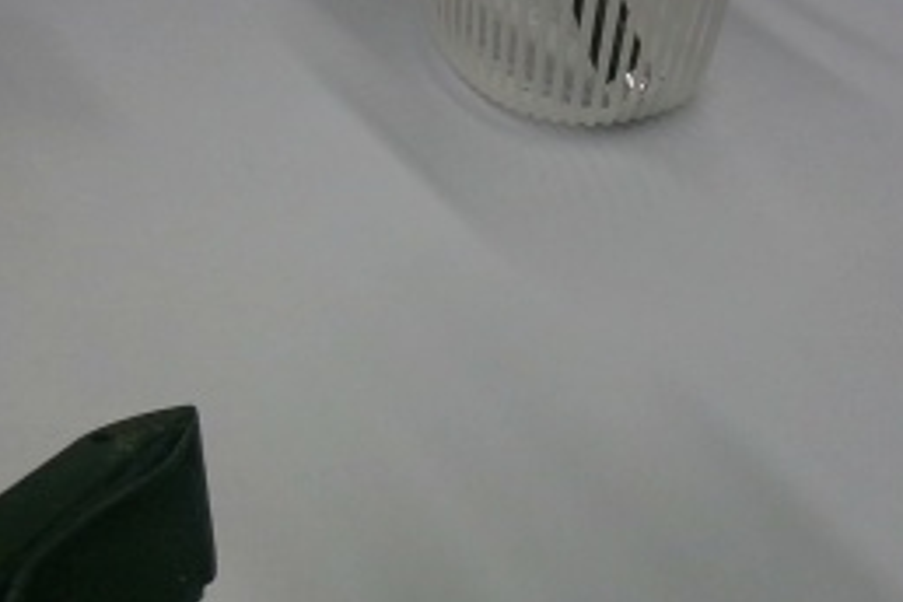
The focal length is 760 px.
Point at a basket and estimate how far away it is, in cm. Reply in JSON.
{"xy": [579, 36], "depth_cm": 25.1}
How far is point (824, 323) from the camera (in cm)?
24.0
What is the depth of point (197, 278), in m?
0.244
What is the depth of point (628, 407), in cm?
22.1
